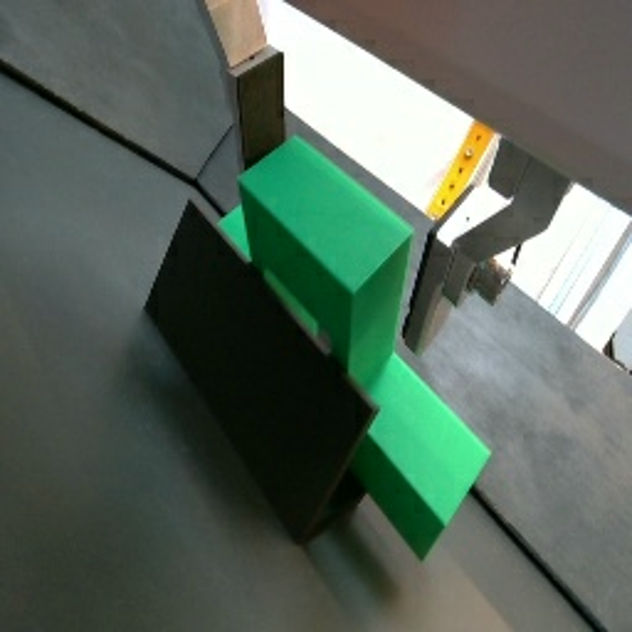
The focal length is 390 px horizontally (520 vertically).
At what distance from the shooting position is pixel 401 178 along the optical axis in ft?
2.079

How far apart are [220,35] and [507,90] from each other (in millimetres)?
102

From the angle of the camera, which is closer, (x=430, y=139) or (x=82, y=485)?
(x=82, y=485)

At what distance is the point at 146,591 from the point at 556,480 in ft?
1.140

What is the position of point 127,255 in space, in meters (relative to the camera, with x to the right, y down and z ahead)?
(-0.109, -0.028, 0.231)

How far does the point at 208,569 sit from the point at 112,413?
5.2 centimetres

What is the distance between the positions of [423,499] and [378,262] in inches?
2.77

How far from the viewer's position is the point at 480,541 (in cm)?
26.1

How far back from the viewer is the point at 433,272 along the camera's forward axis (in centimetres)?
10.9

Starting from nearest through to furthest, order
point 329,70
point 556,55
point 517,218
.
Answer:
point 556,55
point 517,218
point 329,70

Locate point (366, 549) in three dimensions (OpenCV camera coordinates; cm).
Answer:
(2.5, 7.6, 16.9)

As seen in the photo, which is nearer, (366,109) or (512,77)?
(512,77)

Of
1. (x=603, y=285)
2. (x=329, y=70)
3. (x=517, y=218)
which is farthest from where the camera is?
(x=329, y=70)

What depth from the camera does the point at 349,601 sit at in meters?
0.138

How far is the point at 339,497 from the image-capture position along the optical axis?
169 millimetres

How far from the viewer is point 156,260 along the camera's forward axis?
0.829 ft

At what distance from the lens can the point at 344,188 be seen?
0.460 feet

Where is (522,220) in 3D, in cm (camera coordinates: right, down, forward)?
(5.1, -1.7, 9.1)

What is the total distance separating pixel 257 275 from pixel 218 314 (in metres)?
0.023

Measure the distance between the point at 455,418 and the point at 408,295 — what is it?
27.9cm

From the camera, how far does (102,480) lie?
10.9 centimetres

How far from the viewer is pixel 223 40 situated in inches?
5.15
